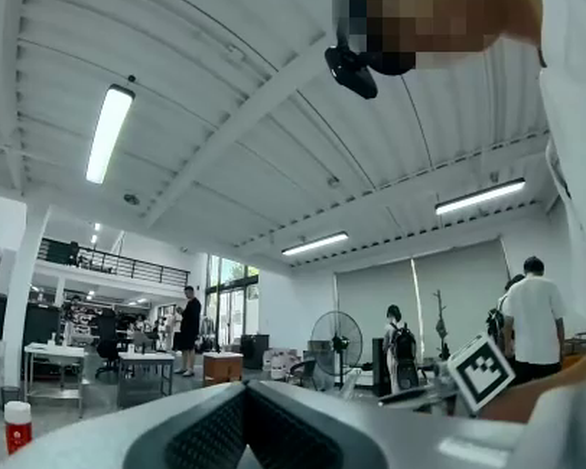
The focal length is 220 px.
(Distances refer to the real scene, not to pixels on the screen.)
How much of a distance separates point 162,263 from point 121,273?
3.904 ft

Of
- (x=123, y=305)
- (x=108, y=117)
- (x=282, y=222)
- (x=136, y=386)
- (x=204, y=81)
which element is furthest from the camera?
(x=123, y=305)

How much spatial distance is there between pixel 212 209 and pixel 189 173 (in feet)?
3.401

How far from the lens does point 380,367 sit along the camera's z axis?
3.450 meters

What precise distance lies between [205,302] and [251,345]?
1.825m

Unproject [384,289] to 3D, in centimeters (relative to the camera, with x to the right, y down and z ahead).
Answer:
(200.8, 111.3, 462.6)

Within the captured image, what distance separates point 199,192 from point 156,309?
13.639 feet

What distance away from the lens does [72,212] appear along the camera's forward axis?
2.136m

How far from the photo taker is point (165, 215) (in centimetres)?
307.9

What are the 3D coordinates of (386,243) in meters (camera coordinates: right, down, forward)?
(1.948, 0.139, 4.617)

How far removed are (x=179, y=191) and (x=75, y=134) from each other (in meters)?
1.292

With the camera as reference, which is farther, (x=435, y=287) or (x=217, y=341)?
(x=217, y=341)

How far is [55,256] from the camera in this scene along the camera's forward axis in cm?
448.3

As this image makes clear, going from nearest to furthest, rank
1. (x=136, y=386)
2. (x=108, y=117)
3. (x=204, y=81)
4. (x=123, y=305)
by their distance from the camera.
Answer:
(x=108, y=117) → (x=204, y=81) → (x=136, y=386) → (x=123, y=305)

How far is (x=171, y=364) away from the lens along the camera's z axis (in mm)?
2246

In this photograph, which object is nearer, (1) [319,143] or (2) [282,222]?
(1) [319,143]

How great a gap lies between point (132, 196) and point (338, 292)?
4.554 metres

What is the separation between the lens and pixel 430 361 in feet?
11.771

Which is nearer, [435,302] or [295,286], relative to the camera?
[435,302]

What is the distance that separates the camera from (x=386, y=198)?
2.933 meters

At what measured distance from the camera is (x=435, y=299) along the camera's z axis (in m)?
4.029

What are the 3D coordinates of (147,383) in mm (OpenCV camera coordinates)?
(-1994, 2090, 2160)

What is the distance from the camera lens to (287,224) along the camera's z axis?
367.8 centimetres
